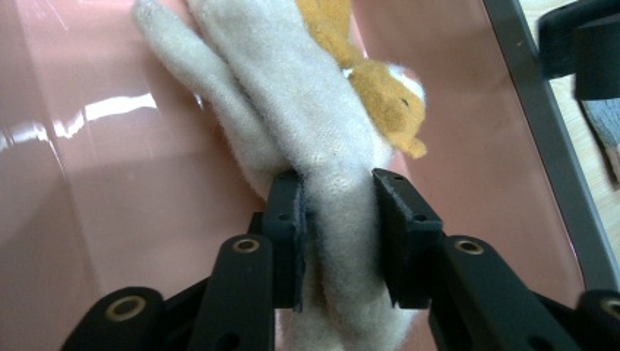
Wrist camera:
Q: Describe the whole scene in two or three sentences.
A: A black gripper reaches down over a long, fuzzy, pale grey soft item lying on a shiny pink surface with a dark border. Beside the pale item is an orange-brown plush figure with a small dark eye and a white patch on its head.
Q: Distance from camera: which is greater, the surface at (293, 59) or the surface at (493, 97)? Tell me briefly.
A: the surface at (493, 97)
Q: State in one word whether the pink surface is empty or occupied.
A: Occupied
Q: How far away does the surface at (173, 195) sit from the point where this was shot? I need it in centimetres. Tell me briefly.
A: Its depth is about 14.7 cm.
Q: Is the surface at (414, 227) nearer the camera than the surface at (497, 78), or is it the reverse? Tell me briefly.
A: Should be the surface at (414, 227).
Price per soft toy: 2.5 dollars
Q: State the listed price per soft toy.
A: The listed price is 2.5 dollars per soft toy.
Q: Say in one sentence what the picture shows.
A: The picture shows a black gripper with its jaws on either side of a fuzzy pale grey item, next to an orange-brown plush figure on a pink surface.
Q: So is the point @ (293, 94) further from the camera than 6 cm, would you say?
A: yes
